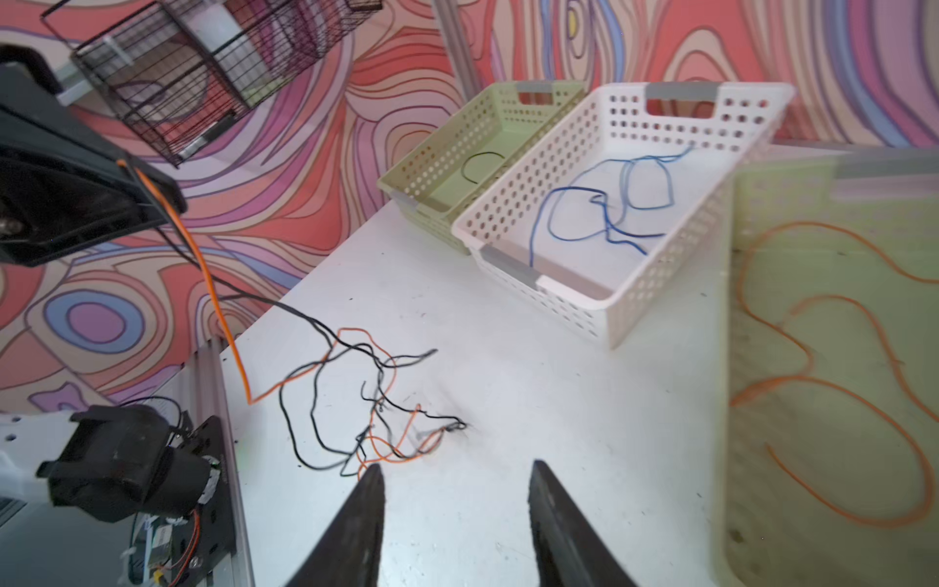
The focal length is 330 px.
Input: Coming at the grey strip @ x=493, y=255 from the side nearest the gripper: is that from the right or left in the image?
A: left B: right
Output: A
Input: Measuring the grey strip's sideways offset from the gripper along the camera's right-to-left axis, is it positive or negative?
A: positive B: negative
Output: B
